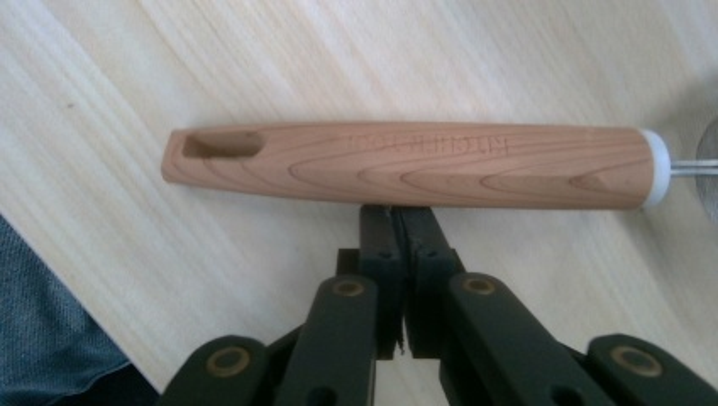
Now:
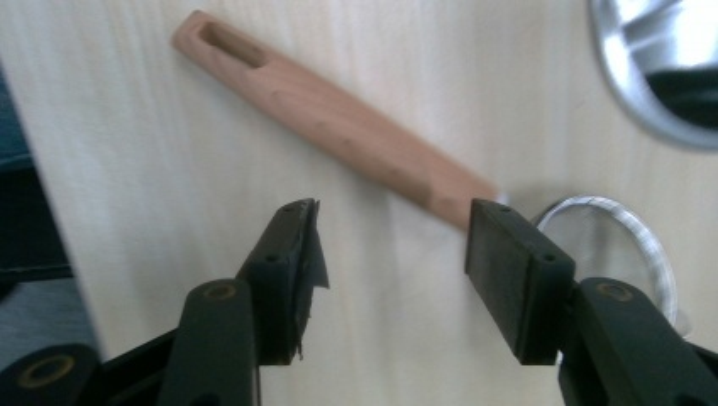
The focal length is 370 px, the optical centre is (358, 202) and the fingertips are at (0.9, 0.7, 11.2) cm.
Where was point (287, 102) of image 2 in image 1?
[308, 171]
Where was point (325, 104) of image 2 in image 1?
[355, 147]
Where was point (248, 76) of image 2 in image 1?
[251, 168]
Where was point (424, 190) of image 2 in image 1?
[534, 182]
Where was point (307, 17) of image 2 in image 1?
[305, 62]
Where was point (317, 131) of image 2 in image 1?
[359, 183]
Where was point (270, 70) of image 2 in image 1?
[272, 147]
